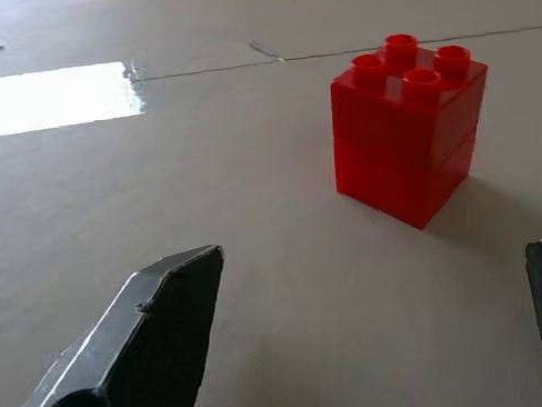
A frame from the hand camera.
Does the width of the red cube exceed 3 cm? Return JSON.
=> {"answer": true}
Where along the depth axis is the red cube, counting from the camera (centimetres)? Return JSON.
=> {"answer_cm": 11.8}
